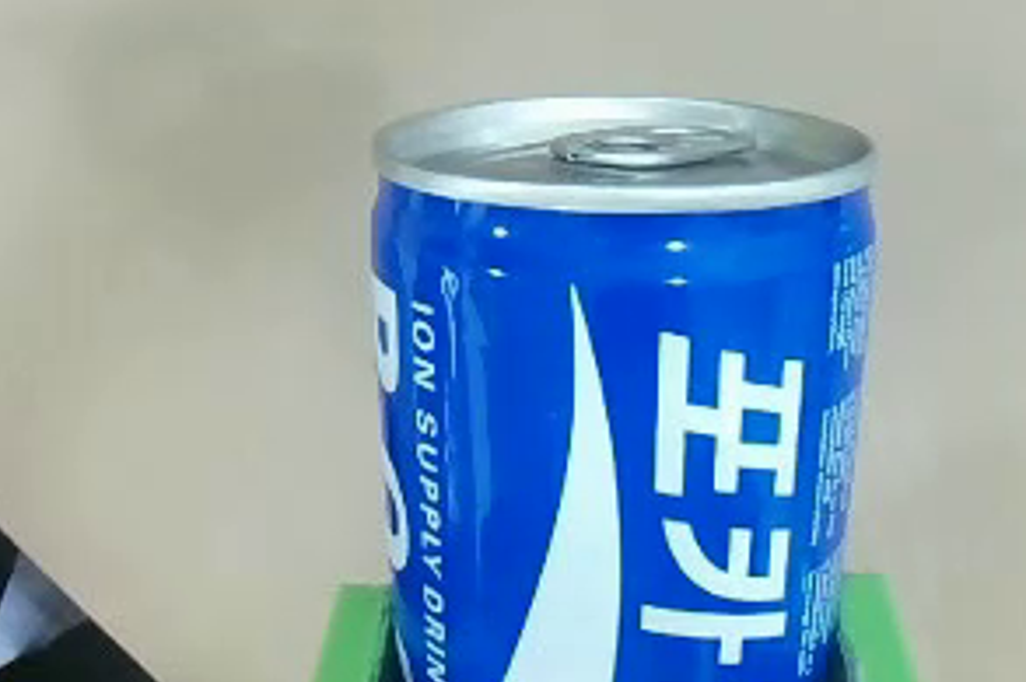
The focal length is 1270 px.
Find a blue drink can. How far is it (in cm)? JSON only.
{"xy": [621, 285], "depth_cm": 10.4}
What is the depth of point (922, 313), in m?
0.395
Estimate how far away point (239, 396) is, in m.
0.440
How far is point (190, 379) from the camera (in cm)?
44.0
